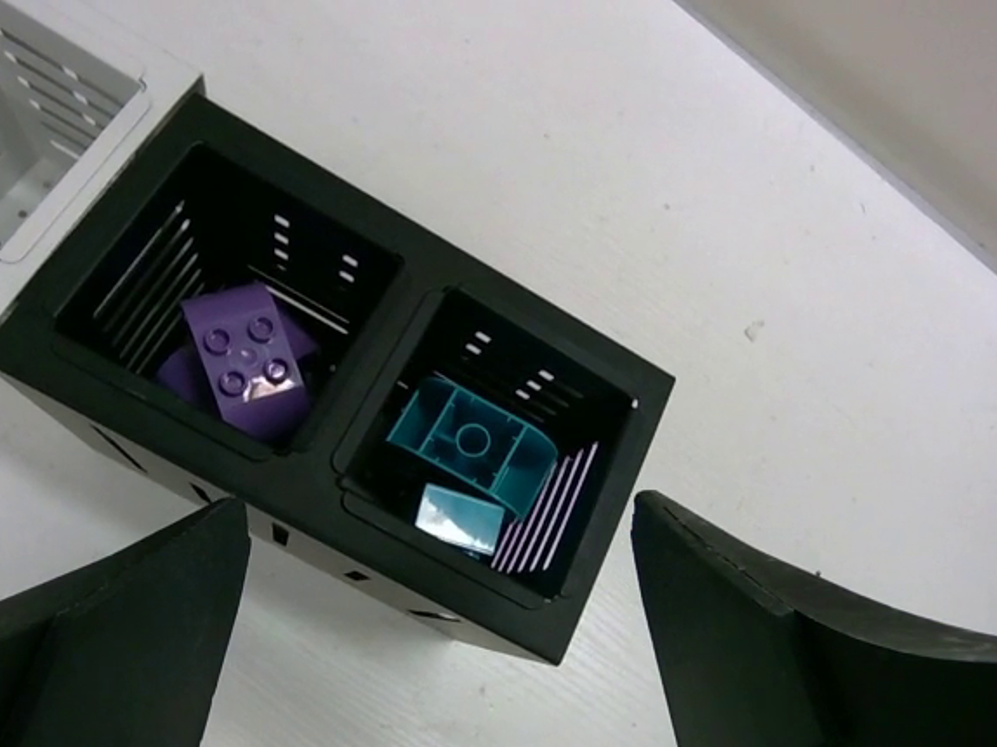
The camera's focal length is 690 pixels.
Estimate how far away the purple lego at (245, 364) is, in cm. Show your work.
Physical size ~ 3.1 cm
Endpoints: (207, 377), (291, 349)
Size in pixels = sqrt((291 - 207)**2 + (377 - 349)**2) = 89 px
Depth = focal length * physical size / size in pixels = 690 * 3.1 / 89 = 24.0 cm
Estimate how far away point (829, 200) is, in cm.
46.1
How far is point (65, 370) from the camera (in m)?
0.19
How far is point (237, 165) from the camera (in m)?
0.22
